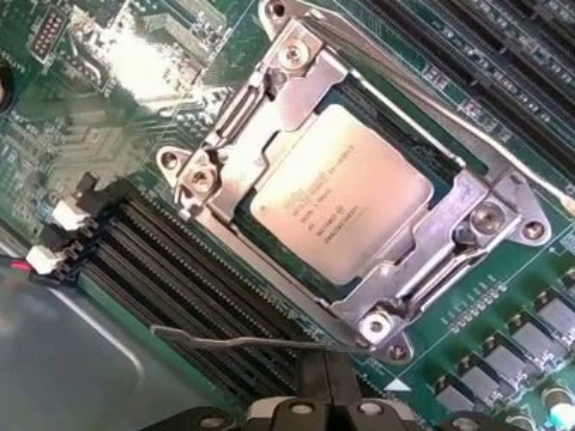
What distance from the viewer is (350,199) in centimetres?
16.0

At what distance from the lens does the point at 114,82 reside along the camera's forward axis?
0.176 metres

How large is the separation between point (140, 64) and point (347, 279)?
0.302 feet

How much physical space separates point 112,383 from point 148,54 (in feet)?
0.355

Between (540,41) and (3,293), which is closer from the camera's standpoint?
(540,41)

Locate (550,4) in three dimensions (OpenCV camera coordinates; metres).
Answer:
(0.065, -0.053, 0.139)

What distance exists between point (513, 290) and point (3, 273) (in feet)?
0.547

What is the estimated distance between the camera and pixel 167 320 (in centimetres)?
19.4

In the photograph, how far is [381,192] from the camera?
158 millimetres

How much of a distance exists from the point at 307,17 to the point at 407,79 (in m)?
0.032

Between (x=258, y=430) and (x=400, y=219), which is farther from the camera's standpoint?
(x=400, y=219)

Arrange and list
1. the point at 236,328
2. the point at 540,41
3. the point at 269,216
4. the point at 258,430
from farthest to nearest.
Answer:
the point at 236,328, the point at 269,216, the point at 540,41, the point at 258,430

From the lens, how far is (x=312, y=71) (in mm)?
153

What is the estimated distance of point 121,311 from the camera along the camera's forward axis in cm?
19.9

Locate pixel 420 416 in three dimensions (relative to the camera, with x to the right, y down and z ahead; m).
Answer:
(0.045, 0.068, 0.186)

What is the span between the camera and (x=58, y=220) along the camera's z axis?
17.1cm

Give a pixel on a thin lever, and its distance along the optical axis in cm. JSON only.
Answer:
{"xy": [508, 152], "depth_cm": 15.2}

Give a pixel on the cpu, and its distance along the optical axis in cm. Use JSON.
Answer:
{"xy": [341, 200], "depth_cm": 16.1}

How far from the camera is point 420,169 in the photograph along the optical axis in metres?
0.157
